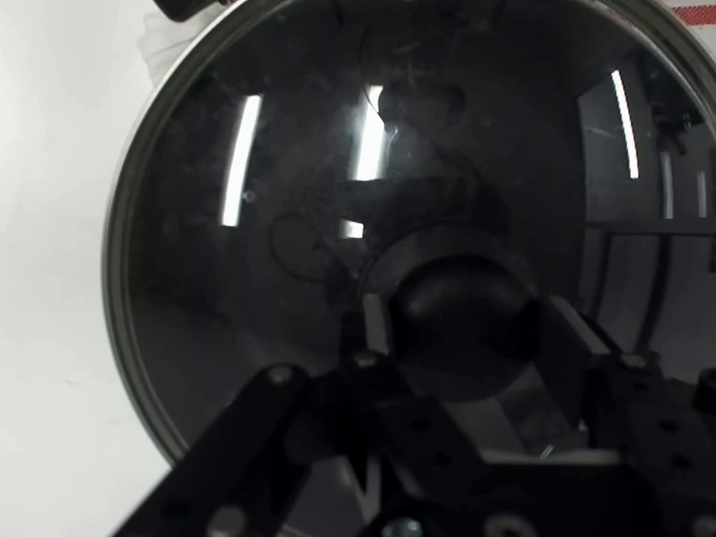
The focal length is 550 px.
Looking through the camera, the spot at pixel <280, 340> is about 0.22 m away.
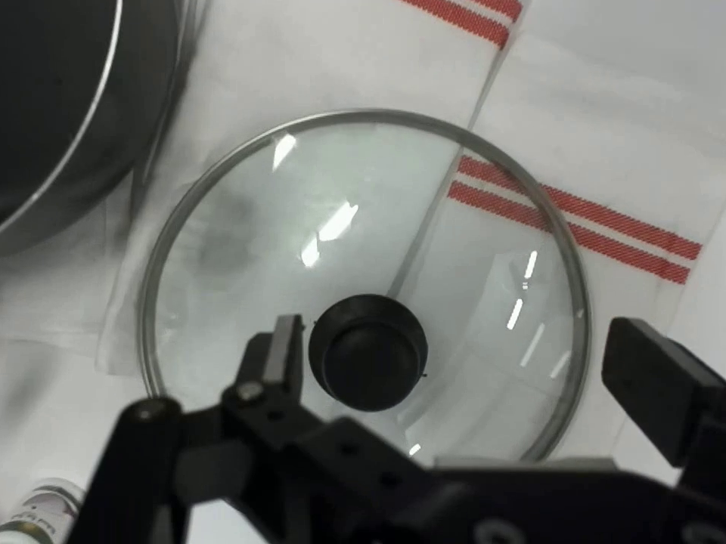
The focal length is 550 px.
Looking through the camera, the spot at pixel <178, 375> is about 0.32 m away.
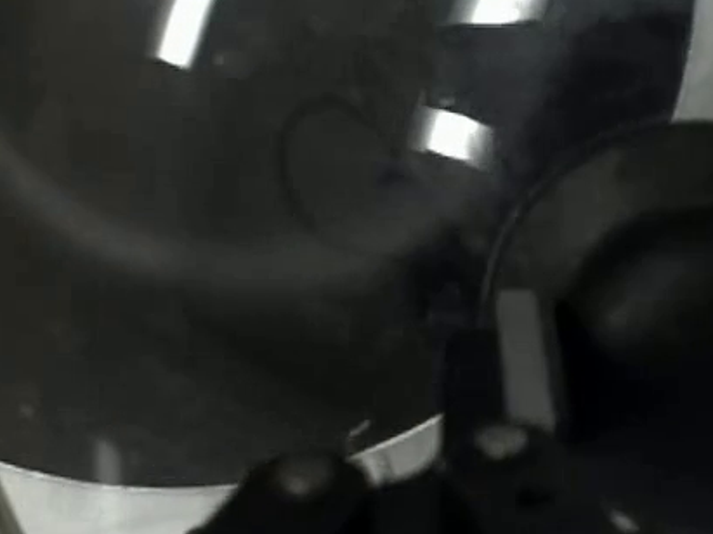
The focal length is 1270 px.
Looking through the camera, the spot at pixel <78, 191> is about 0.22 m away.
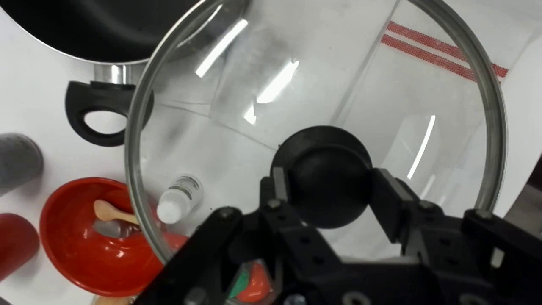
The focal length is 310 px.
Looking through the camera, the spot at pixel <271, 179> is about 0.15 m away.
